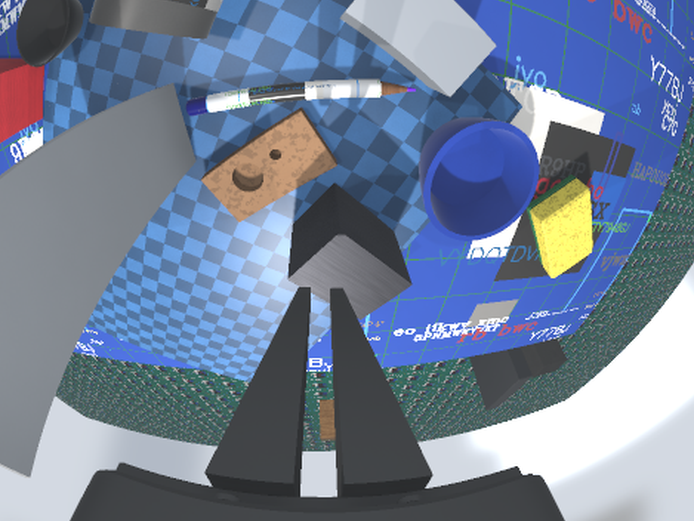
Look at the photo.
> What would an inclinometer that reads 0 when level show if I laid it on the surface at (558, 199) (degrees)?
90
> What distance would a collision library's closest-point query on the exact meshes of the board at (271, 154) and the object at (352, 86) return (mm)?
5
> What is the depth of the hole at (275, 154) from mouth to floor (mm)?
9
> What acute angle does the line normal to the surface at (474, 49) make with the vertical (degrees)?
0
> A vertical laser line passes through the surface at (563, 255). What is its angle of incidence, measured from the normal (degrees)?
0
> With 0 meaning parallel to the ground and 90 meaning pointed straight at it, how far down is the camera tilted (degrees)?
48
